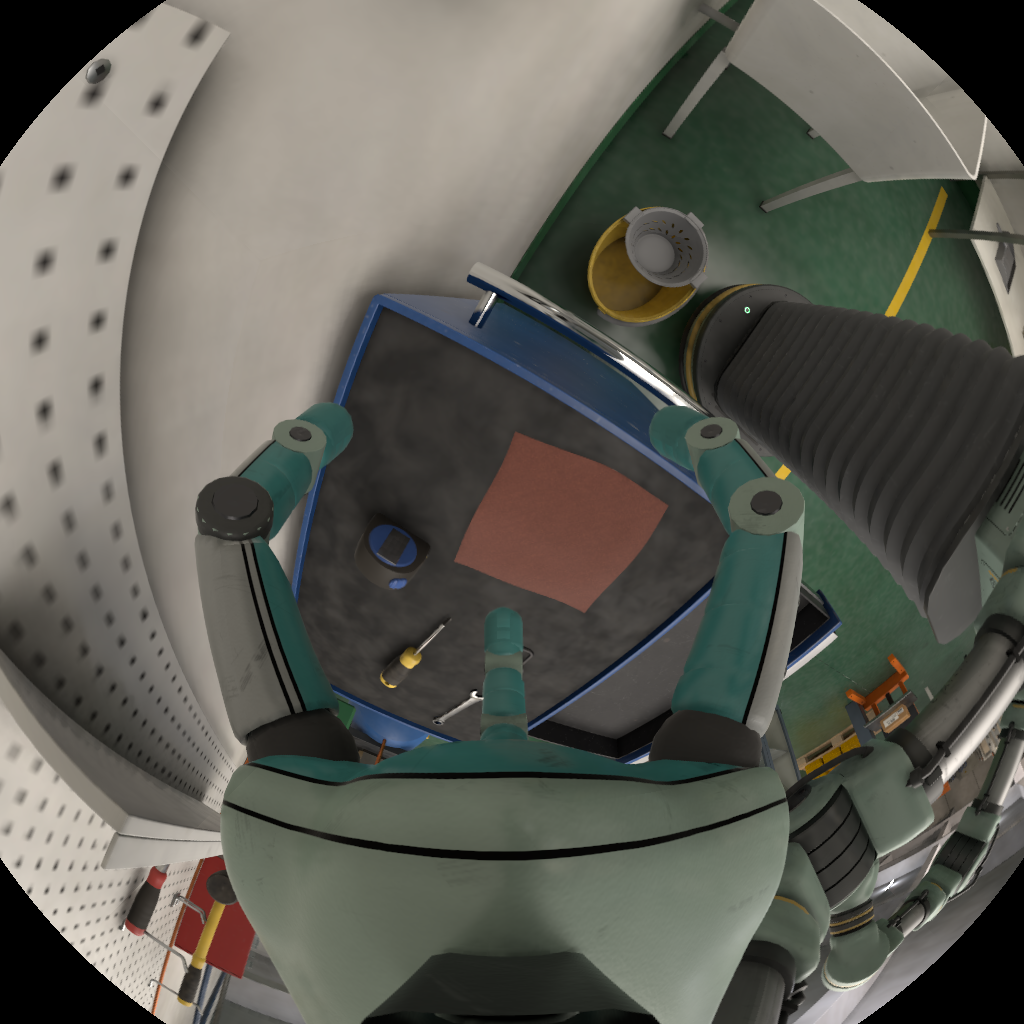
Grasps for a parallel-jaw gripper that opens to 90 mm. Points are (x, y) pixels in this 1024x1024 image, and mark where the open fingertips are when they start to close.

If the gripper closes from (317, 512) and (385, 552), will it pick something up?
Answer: No

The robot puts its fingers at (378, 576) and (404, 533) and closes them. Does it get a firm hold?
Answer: Yes

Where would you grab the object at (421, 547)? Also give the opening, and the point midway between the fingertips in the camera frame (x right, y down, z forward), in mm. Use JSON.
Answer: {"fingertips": [[353, 537], [423, 576]], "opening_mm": 86, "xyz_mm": [-130, 48, 374]}

